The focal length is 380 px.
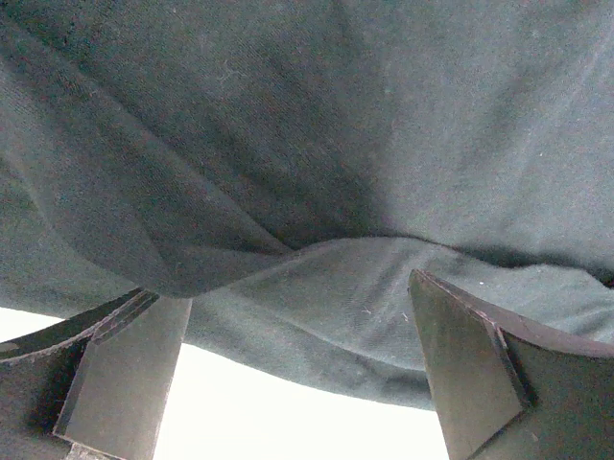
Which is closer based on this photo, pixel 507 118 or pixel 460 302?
pixel 460 302

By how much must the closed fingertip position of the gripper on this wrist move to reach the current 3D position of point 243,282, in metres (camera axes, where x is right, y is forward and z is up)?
(-0.024, 0.010, -0.003)

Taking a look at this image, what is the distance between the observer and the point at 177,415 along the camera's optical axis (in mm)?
197

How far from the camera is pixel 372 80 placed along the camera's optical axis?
5.25 inches

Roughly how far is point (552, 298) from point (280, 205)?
198 mm

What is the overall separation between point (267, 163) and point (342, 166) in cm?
3.0

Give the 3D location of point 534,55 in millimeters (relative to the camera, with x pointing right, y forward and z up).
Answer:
(90, 147, 70)

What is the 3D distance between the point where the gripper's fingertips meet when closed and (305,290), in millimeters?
25

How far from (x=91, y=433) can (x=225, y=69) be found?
10.4 centimetres

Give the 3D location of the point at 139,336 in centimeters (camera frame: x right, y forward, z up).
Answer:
(-4.6, 10.3, -2.9)

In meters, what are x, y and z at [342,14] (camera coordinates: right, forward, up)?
(0.011, 0.119, 0.069)

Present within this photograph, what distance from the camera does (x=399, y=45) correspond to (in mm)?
130

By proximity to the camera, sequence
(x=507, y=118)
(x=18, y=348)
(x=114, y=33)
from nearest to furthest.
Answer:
1. (x=18, y=348)
2. (x=114, y=33)
3. (x=507, y=118)

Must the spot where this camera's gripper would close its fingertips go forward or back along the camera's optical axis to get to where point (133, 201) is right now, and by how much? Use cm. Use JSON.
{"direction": "back", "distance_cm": 1.9}

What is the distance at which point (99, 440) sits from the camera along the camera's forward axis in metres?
0.08

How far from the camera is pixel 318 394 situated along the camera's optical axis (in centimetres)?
22.3

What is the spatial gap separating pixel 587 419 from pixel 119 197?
0.13 meters

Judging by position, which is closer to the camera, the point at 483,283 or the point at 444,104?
the point at 444,104

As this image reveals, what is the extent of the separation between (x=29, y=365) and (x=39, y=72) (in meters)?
0.08

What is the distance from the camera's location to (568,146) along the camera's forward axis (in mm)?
178

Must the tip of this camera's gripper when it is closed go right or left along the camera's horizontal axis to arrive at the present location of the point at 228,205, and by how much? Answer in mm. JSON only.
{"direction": "left", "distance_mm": 26}

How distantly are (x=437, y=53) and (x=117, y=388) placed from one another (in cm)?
14.6

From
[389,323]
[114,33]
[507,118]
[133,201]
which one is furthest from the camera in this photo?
[389,323]

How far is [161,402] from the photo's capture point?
0.12 meters

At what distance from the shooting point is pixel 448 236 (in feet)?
0.61

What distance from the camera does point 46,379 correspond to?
2.59 inches
